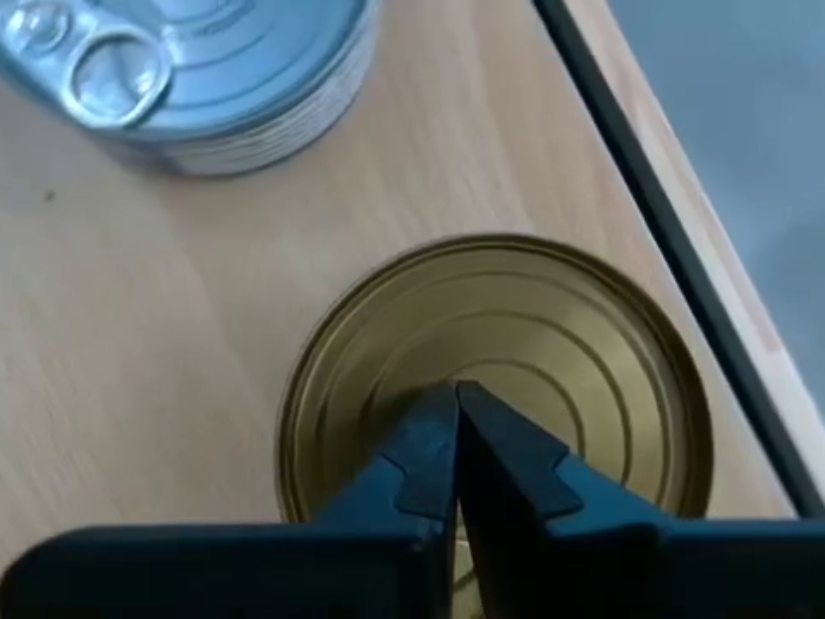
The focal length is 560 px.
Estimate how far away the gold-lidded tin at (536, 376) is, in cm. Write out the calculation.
True size ≈ 9.5 cm
Edges: (293, 379), (699, 375)
Size in the image = √((699 - 293)² + (379 - 375)²) = 406 px
Distance = focal length · true size / size in the image = 560 · 9.5 / 406 = 13.1 cm
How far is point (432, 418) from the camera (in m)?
0.087
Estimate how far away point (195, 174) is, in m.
0.133
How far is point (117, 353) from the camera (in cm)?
13.2
